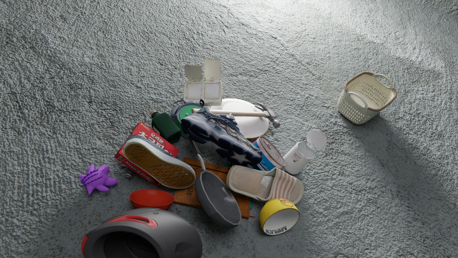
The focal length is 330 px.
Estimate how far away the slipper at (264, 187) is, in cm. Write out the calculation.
Edges: (226, 181), (303, 187)
True size across the line of sight ~ 23.8 cm
Apparent size = sqrt((303 - 226)**2 + (187 - 181)**2) = 77 px
Depth = focal length * true size / apparent size = 330 * 23.8 / 77 = 102.0 cm
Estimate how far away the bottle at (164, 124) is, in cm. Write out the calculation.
Edges: (150, 112), (179, 140)
True size across the line of sight ~ 13.4 cm
Apparent size = sqrt((179 - 150)**2 + (140 - 112)**2) = 40 px
Depth = focal length * true size / apparent size = 330 * 13.4 / 40 = 110.5 cm
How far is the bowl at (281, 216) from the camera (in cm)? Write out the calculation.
Edges: (259, 216), (299, 216)
True size across the line of sight ~ 11.7 cm
Apparent size = 299 - 259 = 40 px
Depth = focal length * true size / apparent size = 330 * 11.7 / 40 = 96.5 cm
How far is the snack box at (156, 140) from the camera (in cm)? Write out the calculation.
Edges: (116, 153), (160, 184)
True size across the line of sight ~ 16.3 cm
Apparent size = sqrt((160 - 116)**2 + (184 - 153)**2) = 54 px
Depth = focal length * true size / apparent size = 330 * 16.3 / 54 = 99.6 cm
